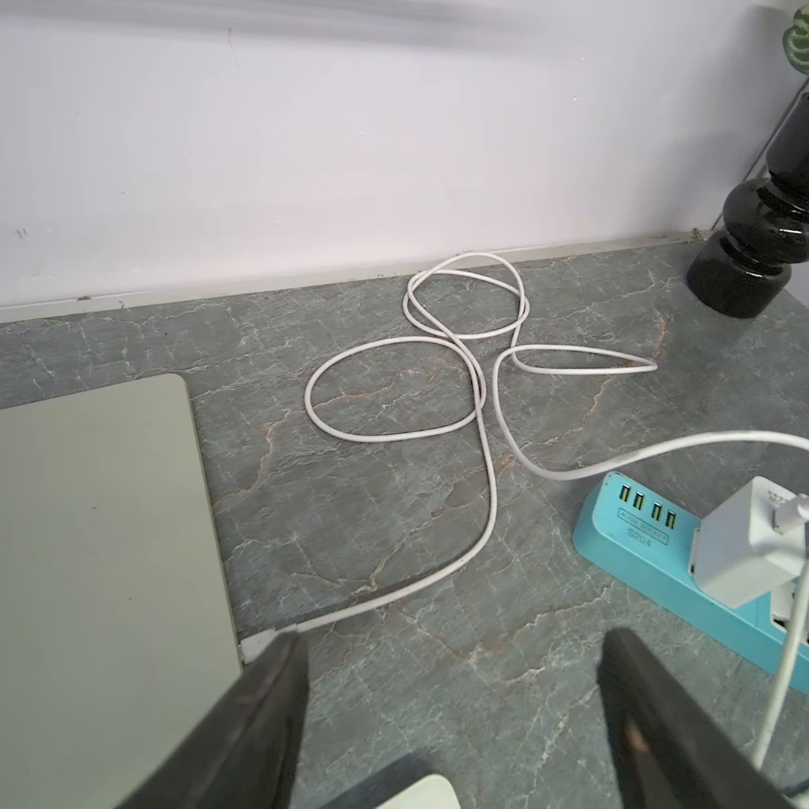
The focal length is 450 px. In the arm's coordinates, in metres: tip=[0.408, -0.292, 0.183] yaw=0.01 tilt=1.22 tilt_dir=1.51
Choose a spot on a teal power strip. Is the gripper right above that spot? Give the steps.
Teal power strip: at (636, 532)
Spot straight below the gripper: (380, 760)
Offset right in the picture ≈ 0.144 m
Offset up in the picture ≈ 0.105 m
Picture right, in the arm's axes = (cos(yaw), sin(yaw)) = (cos(0.01), sin(0.01)) = (1.000, 0.010)
Picture up, in the arm's axes = (-sin(yaw), cos(yaw)) = (-0.010, 1.000)
Move = offset right * picture right + offset up * picture up = 0.144 * (1.000, 0.010) + 0.105 * (-0.010, 1.000) = (0.143, 0.106) m
New position = tip + move = (0.408, -0.292) + (0.143, 0.106) = (0.551, -0.186) m
Length of the move = sqrt(0.143^2 + 0.106^2) = 0.178 m
Lined up (within 0.02 m)? 0.178 >= 0.02, so no
